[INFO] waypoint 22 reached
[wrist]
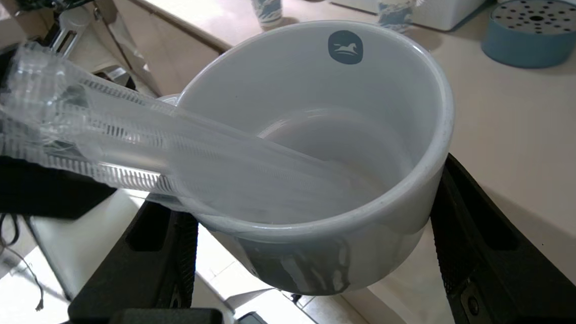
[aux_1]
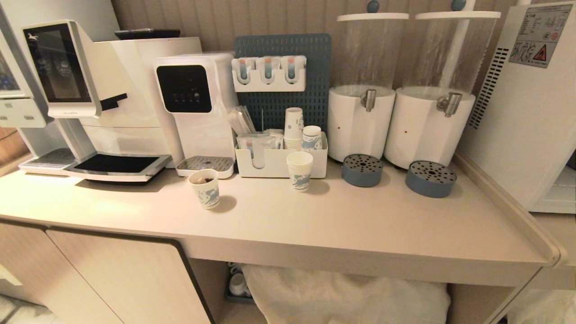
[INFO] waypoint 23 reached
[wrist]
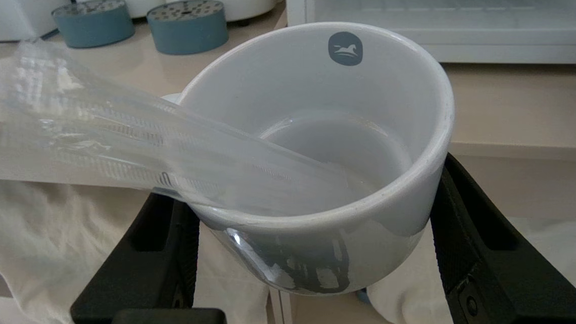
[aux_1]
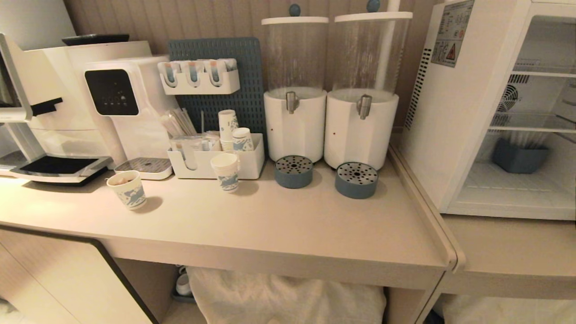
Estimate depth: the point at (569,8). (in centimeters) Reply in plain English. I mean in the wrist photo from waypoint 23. Roughly 39.0 centimetres.
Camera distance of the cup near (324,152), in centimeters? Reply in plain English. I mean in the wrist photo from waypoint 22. Approximately 13.5 centimetres.
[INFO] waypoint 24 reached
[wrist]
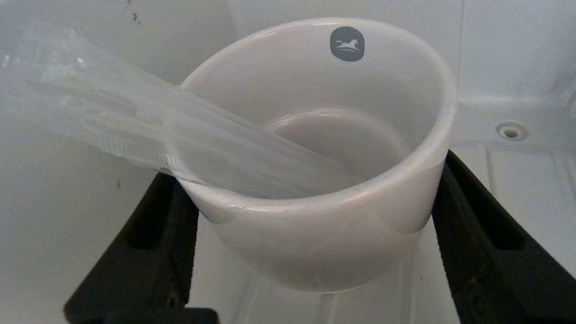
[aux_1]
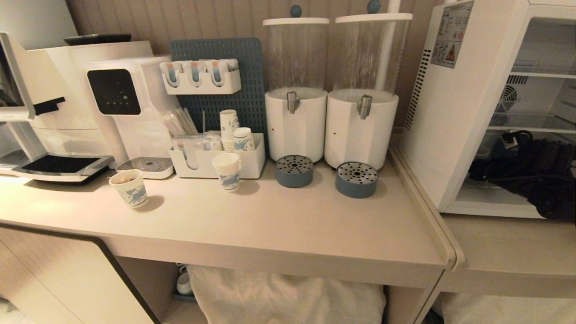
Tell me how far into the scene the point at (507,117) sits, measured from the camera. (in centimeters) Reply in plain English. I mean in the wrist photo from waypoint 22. About 41.8 centimetres.
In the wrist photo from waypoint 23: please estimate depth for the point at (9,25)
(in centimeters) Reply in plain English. I'd estimate 57.2 centimetres.
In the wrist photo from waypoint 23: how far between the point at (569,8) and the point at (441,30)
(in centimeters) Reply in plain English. The distance is about 16.4 centimetres.
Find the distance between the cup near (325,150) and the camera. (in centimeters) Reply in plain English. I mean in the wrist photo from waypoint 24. The depth is 13.8 centimetres.
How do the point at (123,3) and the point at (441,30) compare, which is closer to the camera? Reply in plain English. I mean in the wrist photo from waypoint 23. The closer one is the point at (441,30).
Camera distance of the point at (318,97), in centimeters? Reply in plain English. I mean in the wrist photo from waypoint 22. Roughly 12.7 centimetres.
